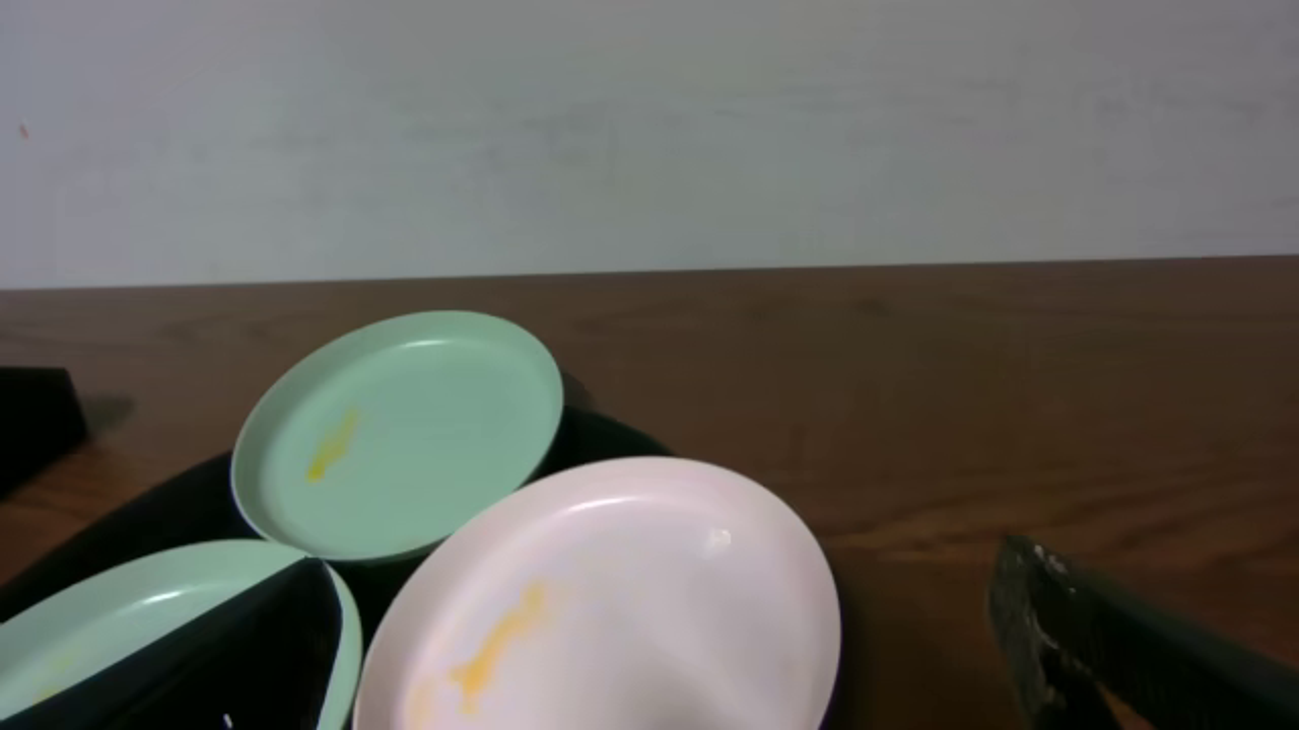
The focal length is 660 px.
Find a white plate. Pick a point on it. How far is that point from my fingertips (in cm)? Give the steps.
Where the fingertips would meet: pixel (642, 604), depth: about 9.5 cm
White plate: pixel (620, 607), depth: about 27.4 cm
Forward = object depth - fingertip depth = 27.4 - 9.5 = 17.9 cm
Right of the fingertips: about -1.0 cm
Down from the fingertips: about 6.7 cm
Straight-line distance = sqrt(forward^2 + right^2 + down^2) = sqrt(17.9^2 + (-1.0)^2 + 6.7^2) = 19.1 cm
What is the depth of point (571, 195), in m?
0.581
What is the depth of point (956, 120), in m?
0.513
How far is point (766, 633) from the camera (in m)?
0.249
